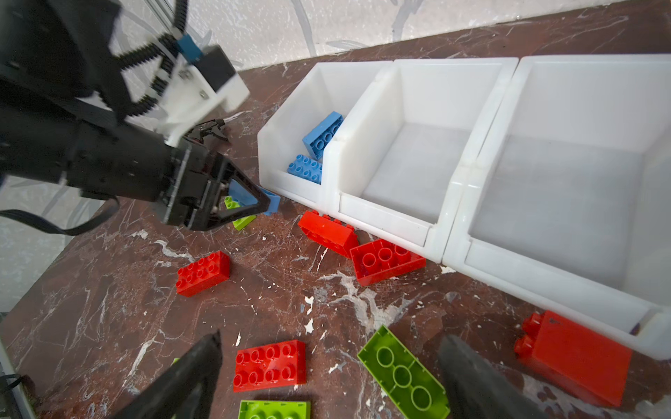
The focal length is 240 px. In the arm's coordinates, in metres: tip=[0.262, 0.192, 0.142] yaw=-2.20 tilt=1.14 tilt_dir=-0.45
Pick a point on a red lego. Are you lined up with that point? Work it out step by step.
Red lego: pixel (569, 354)
Going straight down, the gripper lands at: (377, 369)
Gap right in the picture: about 0.118 m
Gap up in the picture: about 0.003 m
Picture right, in the arm's axes = (cos(yaw), sin(yaw)) = (cos(-2.20), sin(-2.20)) = (-0.589, -0.808)
Picture up, in the arm's axes = (-sin(yaw), cos(yaw)) = (0.808, -0.589)
Move = gap right * picture right + gap up * picture up = 0.118 * (-0.589, -0.808) + 0.003 * (0.808, -0.589) = (-0.067, -0.097) m
Goal = tip + move = (0.262, 0.192) + (-0.067, -0.097) = (0.195, 0.095) m
Length of the move = sqrt((-0.067)^2 + (-0.097)^2) = 0.118 m
Lined up (within 0.02 m)? 0.118 >= 0.02, so no
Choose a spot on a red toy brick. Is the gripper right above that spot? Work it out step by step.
Red toy brick: pixel (271, 365)
Going straight down, the gripper lands at: (377, 369)
Gap right in the picture: about -0.094 m
Gap up in the picture: about 0.006 m
Picture right, in the arm's axes = (cos(yaw), sin(yaw)) = (cos(-2.20), sin(-2.20)) = (-0.589, -0.808)
Picture up, in the arm's axes = (-sin(yaw), cos(yaw)) = (0.808, -0.589)
Move = gap right * picture right + gap up * picture up = -0.094 * (-0.589, -0.808) + 0.006 * (0.808, -0.589) = (0.060, 0.072) m
Goal = tip + move = (0.262, 0.192) + (0.060, 0.072) = (0.322, 0.264) m
Length of the move = sqrt(0.060^2 + 0.072^2) = 0.094 m
Lined up (within 0.02 m)? 0.094 >= 0.02, so no
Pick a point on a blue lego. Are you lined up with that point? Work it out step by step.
Blue lego: pixel (315, 141)
Going straight down, the gripper lands at: (377, 369)
Gap right in the picture: about -0.051 m
Gap up in the picture: about 0.259 m
Picture right, in the arm's axes = (cos(yaw), sin(yaw)) = (cos(-2.20), sin(-2.20)) = (-0.589, -0.808)
Picture up, in the arm's axes = (-sin(yaw), cos(yaw)) = (0.808, -0.589)
Move = gap right * picture right + gap up * picture up = -0.051 * (-0.589, -0.808) + 0.259 * (0.808, -0.589) = (0.239, -0.111) m
Goal = tip + move = (0.262, 0.192) + (0.239, -0.111) = (0.501, 0.081) m
Length of the move = sqrt(0.239^2 + (-0.111)^2) = 0.264 m
Lined up (within 0.02 m)? 0.264 >= 0.02, so no
